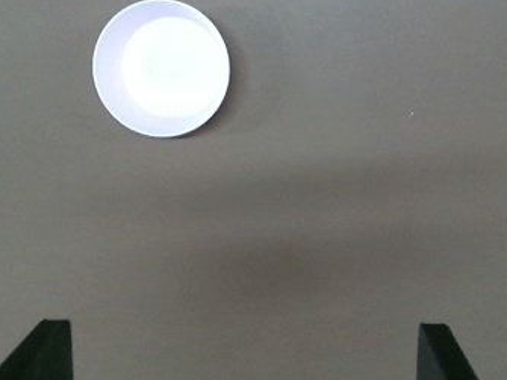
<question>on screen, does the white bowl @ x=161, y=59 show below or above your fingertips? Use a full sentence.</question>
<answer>The white bowl @ x=161, y=59 appears above the fingertips in the image.</answer>
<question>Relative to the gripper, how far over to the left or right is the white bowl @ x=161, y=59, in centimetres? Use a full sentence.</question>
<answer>The lateral shift required before the jaws line up with the white bowl @ x=161, y=59 is 10.4 centimetres left.</answer>
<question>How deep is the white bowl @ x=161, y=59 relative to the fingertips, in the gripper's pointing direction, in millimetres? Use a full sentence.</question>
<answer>Measured along the approach axis, the fingertips are short of the white bowl @ x=161, y=59 by 385 millimetres.</answer>
